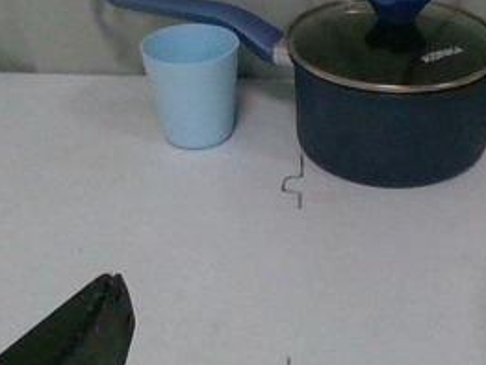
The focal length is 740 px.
Based on the photo, the length of the blue cup at x=191, y=60 is estimated at 4 inches.
In camera coordinates, the blue cup at x=191, y=60 has a depth of 24 inches.
